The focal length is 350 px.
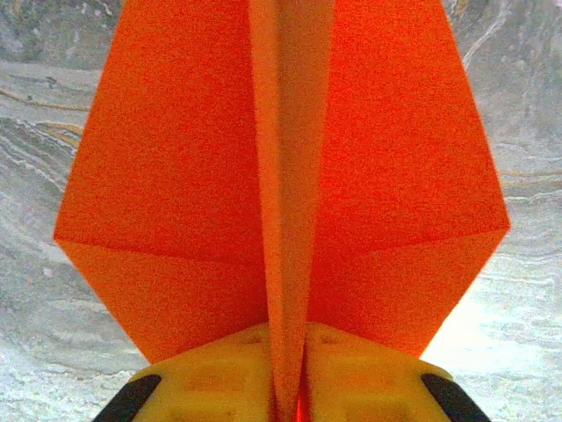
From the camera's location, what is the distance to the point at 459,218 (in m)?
0.076

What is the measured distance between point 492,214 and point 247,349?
2.44 inches

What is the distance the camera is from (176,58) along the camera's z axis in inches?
2.90

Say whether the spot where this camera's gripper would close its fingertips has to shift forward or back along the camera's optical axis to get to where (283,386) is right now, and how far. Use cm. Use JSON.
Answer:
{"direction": "back", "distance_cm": 3.1}

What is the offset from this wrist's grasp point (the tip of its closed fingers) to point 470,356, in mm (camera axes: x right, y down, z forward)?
(57, 11, 15)

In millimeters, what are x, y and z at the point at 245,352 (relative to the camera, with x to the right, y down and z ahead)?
(-8, 30, 73)

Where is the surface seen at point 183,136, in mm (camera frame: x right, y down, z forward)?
(-22, -16, 74)

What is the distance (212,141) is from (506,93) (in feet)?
0.252

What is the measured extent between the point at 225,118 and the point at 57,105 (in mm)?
45

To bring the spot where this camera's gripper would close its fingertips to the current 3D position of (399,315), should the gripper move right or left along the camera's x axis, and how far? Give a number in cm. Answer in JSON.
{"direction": "right", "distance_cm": 2.6}

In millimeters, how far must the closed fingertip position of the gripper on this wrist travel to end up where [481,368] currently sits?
66

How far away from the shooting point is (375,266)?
7.8 cm

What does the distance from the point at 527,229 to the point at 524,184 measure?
0.045 ft

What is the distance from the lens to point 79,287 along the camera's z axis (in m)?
0.096

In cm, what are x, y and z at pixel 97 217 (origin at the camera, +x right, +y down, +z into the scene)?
(-4.0, 0.1, 7.3)

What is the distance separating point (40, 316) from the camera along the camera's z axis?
9.7 centimetres

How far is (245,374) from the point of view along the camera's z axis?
65 mm

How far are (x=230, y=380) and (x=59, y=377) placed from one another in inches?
2.81

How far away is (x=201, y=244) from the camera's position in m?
0.074

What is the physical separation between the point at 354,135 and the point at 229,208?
31mm

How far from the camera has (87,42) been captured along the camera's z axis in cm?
8.2

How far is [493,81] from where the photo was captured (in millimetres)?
88
